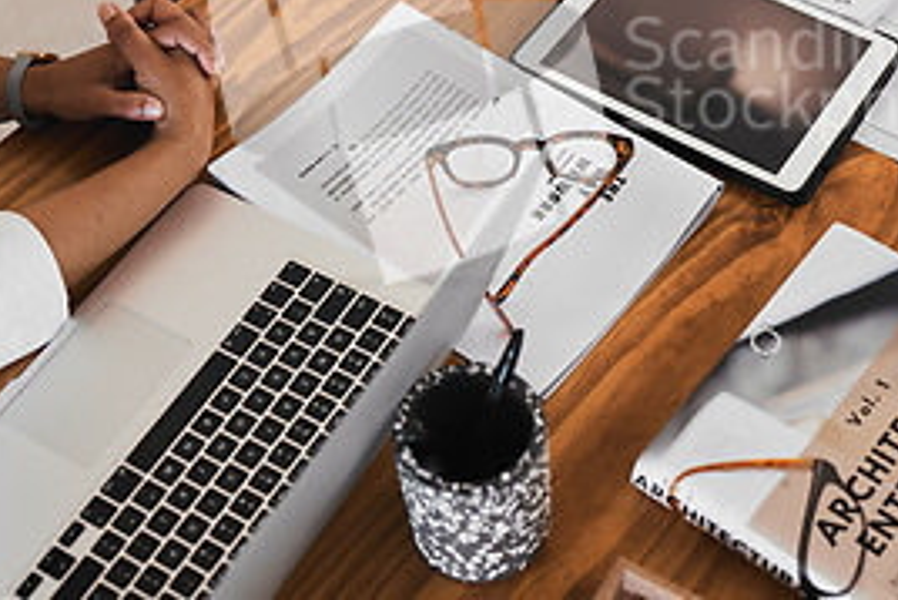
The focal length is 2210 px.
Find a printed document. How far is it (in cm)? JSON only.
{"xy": [433, 216], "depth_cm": 144.3}
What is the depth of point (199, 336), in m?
1.38
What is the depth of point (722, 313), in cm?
140.2
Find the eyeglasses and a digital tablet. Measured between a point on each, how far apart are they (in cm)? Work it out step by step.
Eyeglasses: pixel (504, 165), depth ≈ 147.3 cm
Digital tablet: pixel (712, 62), depth ≈ 150.8 cm
Offset in the image plane ≈ 15.6 cm
Depth offset = 150.8 - 147.3 = 3.5 cm
Distance = √(offset in the image plane² + depth offset²) = √(15.6² + 3.5²) = 16.0 cm
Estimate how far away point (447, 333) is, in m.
1.38
